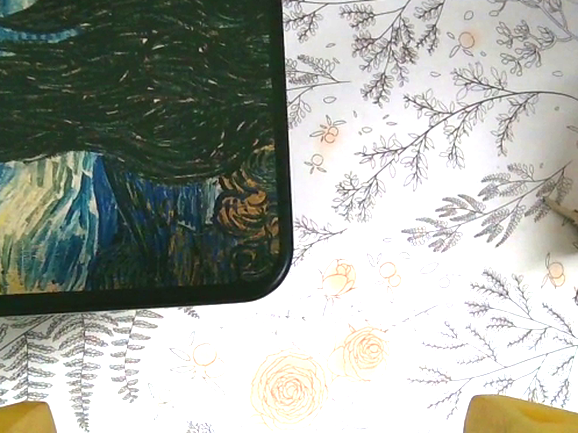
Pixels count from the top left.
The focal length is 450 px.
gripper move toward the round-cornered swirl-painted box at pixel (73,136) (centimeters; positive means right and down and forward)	[-4.7, -4.9, 4.6]
